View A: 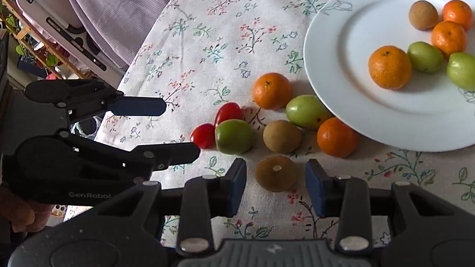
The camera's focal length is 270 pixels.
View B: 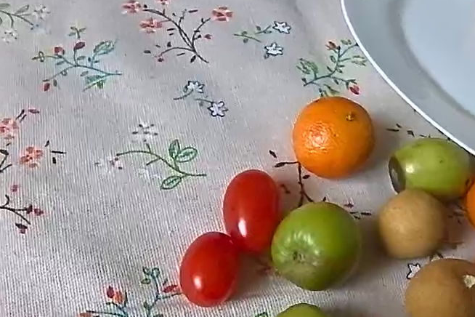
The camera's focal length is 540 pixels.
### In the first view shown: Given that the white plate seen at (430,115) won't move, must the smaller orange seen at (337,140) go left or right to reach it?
right

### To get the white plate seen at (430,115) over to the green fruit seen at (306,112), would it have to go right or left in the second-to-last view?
left

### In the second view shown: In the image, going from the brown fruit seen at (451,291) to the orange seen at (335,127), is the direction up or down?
up

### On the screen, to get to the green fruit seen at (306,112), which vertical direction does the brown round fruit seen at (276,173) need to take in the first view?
up

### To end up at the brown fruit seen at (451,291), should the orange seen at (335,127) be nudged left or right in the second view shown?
right

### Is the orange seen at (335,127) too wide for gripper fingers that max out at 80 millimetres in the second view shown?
no

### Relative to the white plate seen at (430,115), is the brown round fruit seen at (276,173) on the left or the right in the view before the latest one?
left

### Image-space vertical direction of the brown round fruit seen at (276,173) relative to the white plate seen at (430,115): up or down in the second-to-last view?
down

